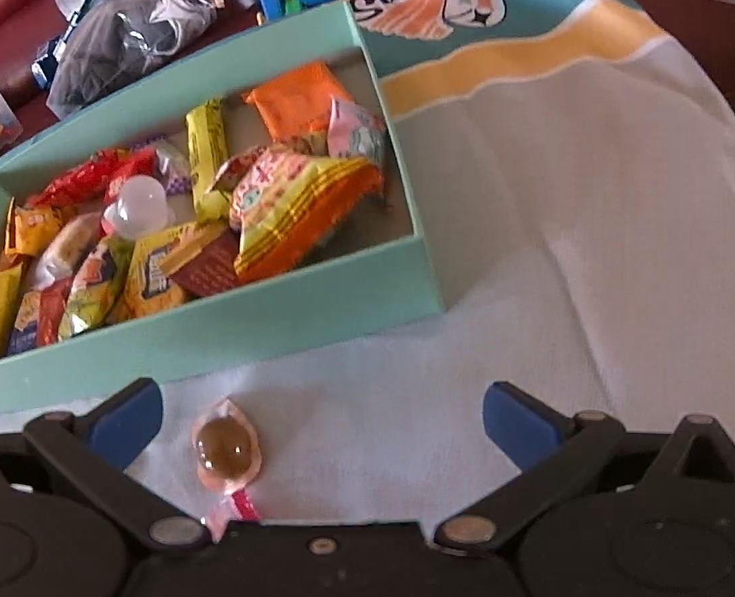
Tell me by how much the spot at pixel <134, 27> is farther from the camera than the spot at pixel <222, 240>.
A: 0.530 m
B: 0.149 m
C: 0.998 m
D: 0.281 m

D

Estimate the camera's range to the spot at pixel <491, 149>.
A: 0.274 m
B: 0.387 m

A

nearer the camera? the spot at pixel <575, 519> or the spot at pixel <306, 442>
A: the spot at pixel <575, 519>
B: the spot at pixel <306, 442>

A

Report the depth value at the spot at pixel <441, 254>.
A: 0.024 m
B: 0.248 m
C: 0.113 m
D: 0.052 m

B

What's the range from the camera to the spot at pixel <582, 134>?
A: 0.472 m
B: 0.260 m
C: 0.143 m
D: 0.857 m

B

